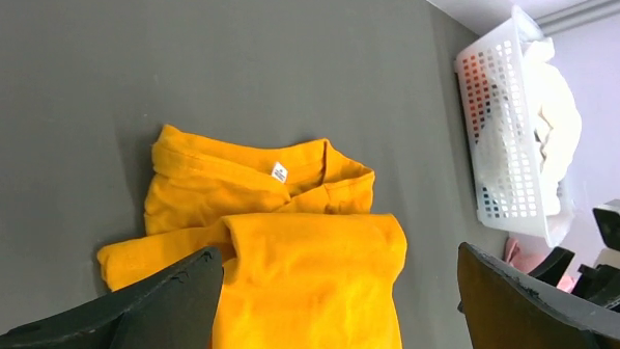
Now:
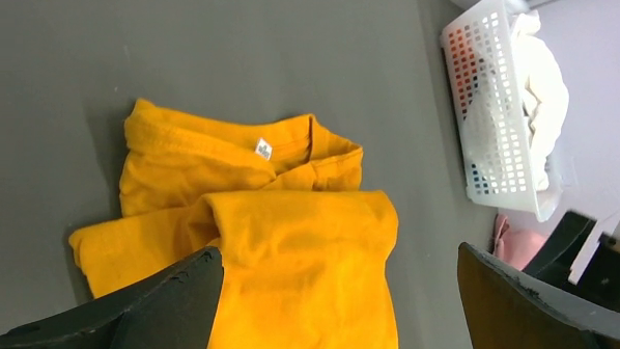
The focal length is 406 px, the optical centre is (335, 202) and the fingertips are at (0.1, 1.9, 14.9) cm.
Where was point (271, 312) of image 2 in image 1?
[282, 329]
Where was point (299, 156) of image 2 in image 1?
[312, 179]
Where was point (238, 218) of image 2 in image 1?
[254, 239]
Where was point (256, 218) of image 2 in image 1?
[270, 239]
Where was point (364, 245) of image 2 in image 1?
[373, 267]
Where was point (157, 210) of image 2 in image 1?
[178, 229]
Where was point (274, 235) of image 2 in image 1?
[287, 255]
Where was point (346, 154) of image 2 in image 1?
[358, 177]
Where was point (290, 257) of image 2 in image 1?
[302, 277]
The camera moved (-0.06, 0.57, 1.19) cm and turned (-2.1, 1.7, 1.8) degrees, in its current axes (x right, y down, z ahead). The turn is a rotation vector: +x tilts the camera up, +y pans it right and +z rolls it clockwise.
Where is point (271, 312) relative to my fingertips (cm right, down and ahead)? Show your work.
Match in image 1: (282, 329)
Lens distortion: small
With the camera's turn undone = (282, 329) rotated by (2.1, -1.7, -1.8) degrees = (274, 315)
Shift in x = 274 − 271 = 3 px, too small to triangulate
Depth by eye ≈ 23.1 cm
Right of the camera = (x − centre x) × depth ÷ focal length = (271 − 335) × 23.1 ÷ 406 = -3.6 cm
Down from the camera = (y − centre y) × depth ÷ focal length = (312 − 202) × 23.1 ÷ 406 = 6.3 cm
Offset = (right, down, depth) − fingertips = (-3.6, 6.3, 23.1) − (0.1, 1.9, 14.9) = (-3.7, 4.4, 8.2) cm
Between the fingers? no
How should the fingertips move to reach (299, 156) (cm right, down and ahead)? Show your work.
Match in image 1: (312, 179)
Lens distortion: small
With the camera's turn undone = (312, 179) rotated by (2.1, -1.7, -1.8) degrees = (299, 165)
Shift in y = 165 − 156 = 9 px, too small to triangulate
Depth by eye ≈ 31.4 cm
Right of the camera = (x − centre x) × depth ÷ focal length = (299 − 335) × 31.4 ÷ 406 = -2.8 cm
Down from the camera = (y − centre y) × depth ÷ focal length = (156 − 202) × 31.4 ÷ 406 = -3.6 cm
Offset = (right, down, depth) − fingertips = (-2.8, -3.6, 31.4) − (0.1, 1.9, 14.9) = (-2.9, -5.5, 16.5) cm
Between the fingers? no
